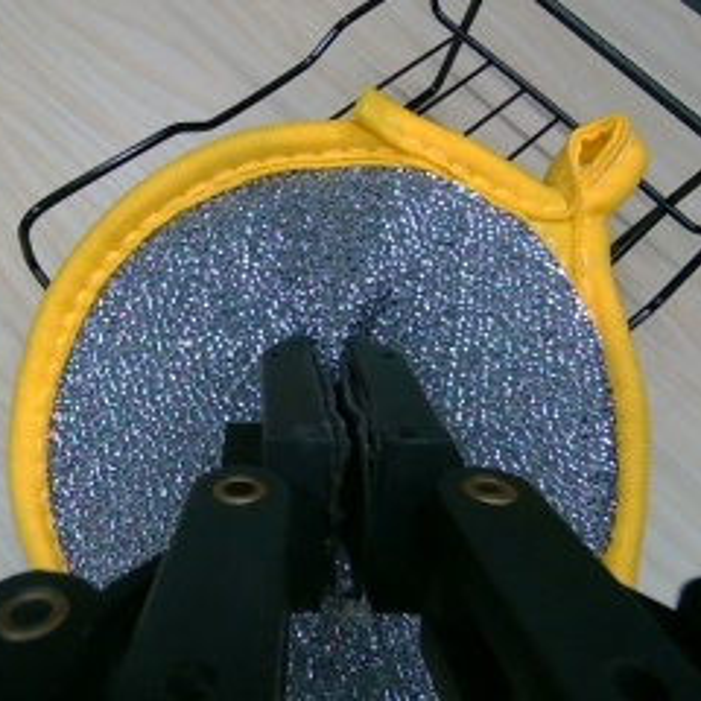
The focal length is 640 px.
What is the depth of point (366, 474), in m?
0.081
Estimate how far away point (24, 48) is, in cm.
27.2
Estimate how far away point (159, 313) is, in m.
0.117
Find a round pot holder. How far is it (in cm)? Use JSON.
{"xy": [328, 229], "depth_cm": 11.8}
